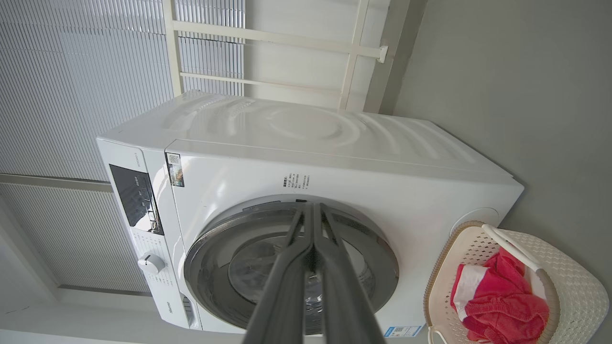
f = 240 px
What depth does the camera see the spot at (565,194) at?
around 42.4 centimeters

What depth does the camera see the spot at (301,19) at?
around 122.7 centimeters

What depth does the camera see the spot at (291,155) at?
around 46.8 centimeters

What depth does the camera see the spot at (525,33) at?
around 52.4 centimeters

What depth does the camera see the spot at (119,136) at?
around 46.4 centimeters

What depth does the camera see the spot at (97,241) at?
around 176.0 centimeters

